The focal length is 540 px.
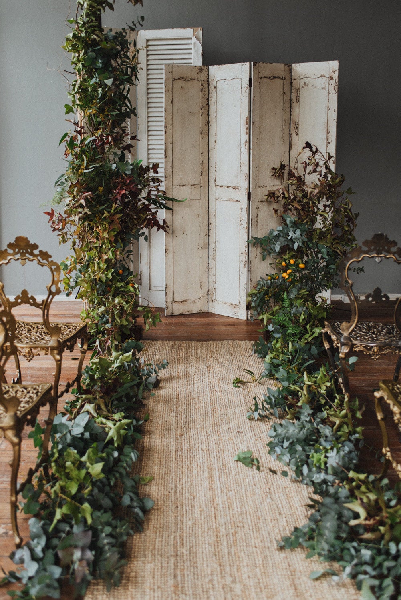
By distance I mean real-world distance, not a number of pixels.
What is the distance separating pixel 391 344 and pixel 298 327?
3.47 feet

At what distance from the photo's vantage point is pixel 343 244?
172 inches

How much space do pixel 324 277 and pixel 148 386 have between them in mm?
1763

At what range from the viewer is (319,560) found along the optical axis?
205 centimetres

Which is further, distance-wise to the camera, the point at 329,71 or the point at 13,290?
the point at 13,290

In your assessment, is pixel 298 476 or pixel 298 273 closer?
pixel 298 476

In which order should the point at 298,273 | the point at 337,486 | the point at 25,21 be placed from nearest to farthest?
1. the point at 337,486
2. the point at 298,273
3. the point at 25,21

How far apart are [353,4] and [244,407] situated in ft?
13.3

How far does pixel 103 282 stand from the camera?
3799mm

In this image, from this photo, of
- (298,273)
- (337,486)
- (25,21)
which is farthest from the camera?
(25,21)

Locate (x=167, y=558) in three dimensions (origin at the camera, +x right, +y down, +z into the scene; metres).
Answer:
(-0.13, 0.99, 2.07)

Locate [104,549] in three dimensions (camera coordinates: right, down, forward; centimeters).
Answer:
(-36, 93, 202)

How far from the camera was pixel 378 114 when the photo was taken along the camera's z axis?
526 centimetres

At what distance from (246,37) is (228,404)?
365 cm

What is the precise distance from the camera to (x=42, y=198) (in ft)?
17.8

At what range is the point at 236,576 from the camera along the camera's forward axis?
199 centimetres

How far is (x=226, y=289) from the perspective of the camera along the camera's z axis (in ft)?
16.6

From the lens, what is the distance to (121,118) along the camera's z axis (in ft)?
12.1

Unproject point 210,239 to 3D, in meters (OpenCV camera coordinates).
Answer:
(0.09, -0.58, 5.11)

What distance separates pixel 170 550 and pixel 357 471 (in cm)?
96

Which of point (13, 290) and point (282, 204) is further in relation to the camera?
point (13, 290)

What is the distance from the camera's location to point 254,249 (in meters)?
4.80

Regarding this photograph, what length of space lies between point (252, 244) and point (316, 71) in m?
1.55
